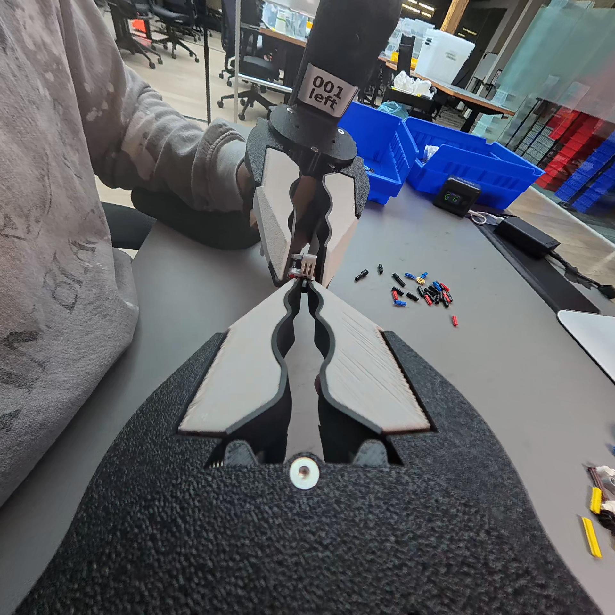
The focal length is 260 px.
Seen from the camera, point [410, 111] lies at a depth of 96 in.
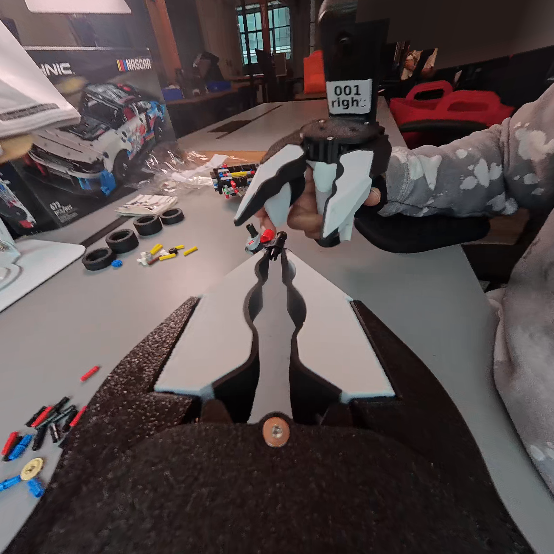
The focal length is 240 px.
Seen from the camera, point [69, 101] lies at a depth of 18 in.
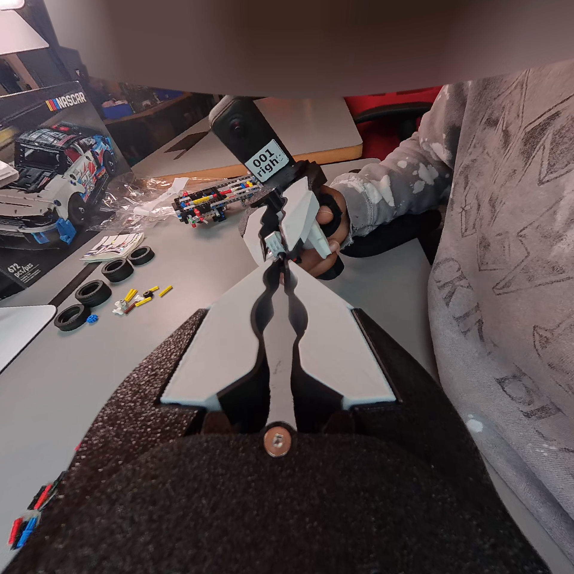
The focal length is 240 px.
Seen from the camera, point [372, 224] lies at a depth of 14 in.
